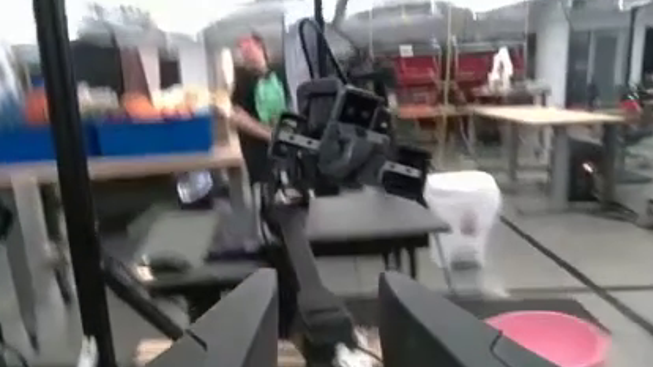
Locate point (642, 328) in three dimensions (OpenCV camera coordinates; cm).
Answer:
(145.1, 67.4, 245.8)

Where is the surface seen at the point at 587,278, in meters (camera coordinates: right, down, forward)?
(1.459, 0.537, 2.988)

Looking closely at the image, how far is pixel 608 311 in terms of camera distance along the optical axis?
2.615 meters

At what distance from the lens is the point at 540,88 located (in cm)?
476.0

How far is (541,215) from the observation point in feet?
13.494

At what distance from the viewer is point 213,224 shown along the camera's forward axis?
69.36 inches

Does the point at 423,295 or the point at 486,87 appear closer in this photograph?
the point at 423,295

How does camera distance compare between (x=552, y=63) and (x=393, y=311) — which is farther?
(x=552, y=63)

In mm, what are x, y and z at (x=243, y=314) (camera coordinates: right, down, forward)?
(-13, 21, 79)

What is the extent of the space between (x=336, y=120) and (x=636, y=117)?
15.395 feet

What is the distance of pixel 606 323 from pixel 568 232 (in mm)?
1318

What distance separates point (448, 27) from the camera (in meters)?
4.596

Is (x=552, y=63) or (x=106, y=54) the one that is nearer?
(x=106, y=54)

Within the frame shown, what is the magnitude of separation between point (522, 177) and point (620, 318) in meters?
2.425

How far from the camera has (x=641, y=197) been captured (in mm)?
4252

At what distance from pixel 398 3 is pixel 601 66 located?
185.4 cm

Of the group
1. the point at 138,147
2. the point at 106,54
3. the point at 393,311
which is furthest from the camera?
the point at 106,54

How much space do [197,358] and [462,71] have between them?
16.028 feet

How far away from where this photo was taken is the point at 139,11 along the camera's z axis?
3.710 metres

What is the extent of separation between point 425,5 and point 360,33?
1.963 feet

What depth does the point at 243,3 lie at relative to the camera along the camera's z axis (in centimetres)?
396.3

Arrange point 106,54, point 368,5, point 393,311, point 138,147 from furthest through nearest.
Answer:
point 368,5
point 106,54
point 138,147
point 393,311

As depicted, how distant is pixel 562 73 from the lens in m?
4.736
